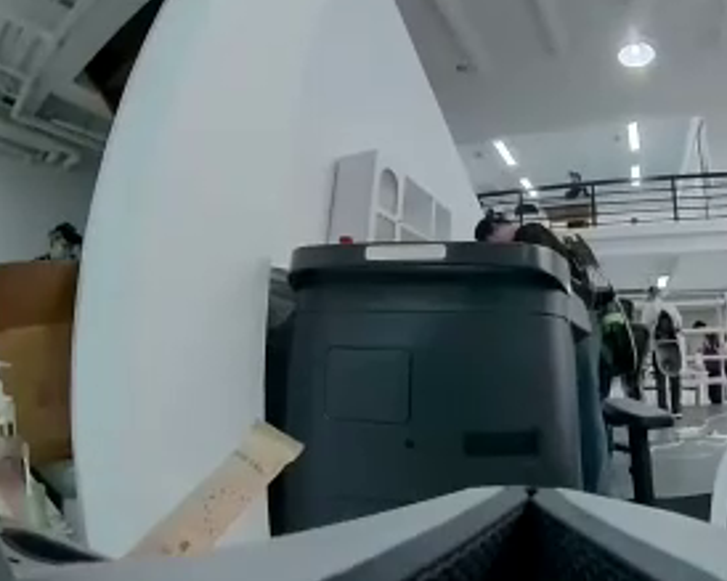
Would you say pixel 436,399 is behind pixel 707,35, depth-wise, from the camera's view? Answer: No
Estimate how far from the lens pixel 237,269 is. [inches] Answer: 26.9 in
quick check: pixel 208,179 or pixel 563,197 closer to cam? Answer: Pixel 208,179
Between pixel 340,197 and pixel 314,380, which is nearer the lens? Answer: Pixel 314,380
